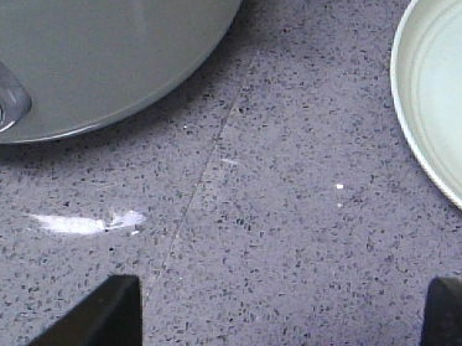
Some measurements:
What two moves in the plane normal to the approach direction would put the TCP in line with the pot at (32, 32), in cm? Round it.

Left 10 cm, up 3 cm.

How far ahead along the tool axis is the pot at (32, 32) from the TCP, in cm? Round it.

14 cm.

